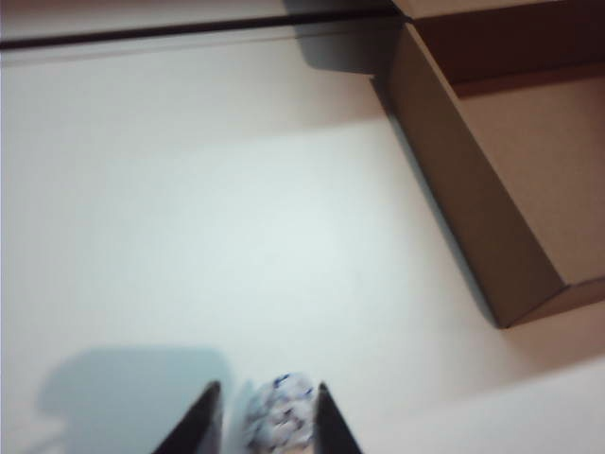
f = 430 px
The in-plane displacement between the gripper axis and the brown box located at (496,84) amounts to 15.4 cm to the right and 1.3 cm up.
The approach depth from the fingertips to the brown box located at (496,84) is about 29.1 cm.
